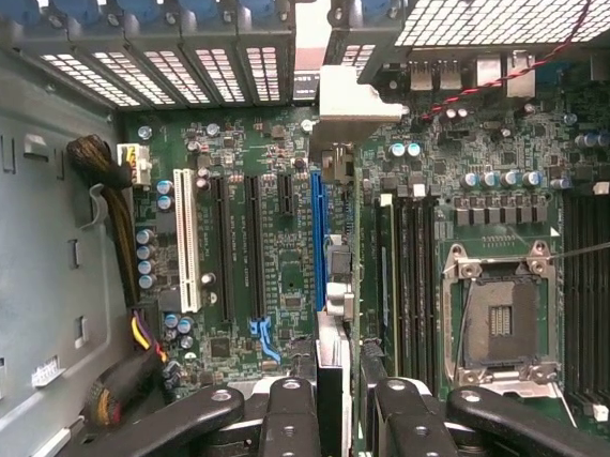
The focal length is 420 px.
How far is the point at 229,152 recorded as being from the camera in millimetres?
263

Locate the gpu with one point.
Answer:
(334, 289)

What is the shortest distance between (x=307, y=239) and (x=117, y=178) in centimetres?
11.6

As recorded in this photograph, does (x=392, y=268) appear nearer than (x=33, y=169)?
No

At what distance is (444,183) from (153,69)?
0.181 metres

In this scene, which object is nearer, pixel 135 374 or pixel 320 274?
pixel 135 374

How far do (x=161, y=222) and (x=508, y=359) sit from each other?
240mm

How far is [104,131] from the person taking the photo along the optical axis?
0.800 ft

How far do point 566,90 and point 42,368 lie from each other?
33.0 centimetres

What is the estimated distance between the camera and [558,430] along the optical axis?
8.6cm

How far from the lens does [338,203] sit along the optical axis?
265 millimetres

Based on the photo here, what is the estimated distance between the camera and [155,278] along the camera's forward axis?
0.263 metres

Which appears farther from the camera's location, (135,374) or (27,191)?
(135,374)

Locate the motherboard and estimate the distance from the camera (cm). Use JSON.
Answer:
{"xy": [260, 237], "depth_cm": 26.4}

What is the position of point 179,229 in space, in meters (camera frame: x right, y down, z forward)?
(-0.074, 0.001, 0.250)

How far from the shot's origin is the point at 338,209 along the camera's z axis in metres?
0.265

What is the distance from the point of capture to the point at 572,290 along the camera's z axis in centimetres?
27.2

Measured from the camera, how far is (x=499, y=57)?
0.238 meters

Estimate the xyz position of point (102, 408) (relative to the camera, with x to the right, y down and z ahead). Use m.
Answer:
(-0.096, 0.085, 0.198)
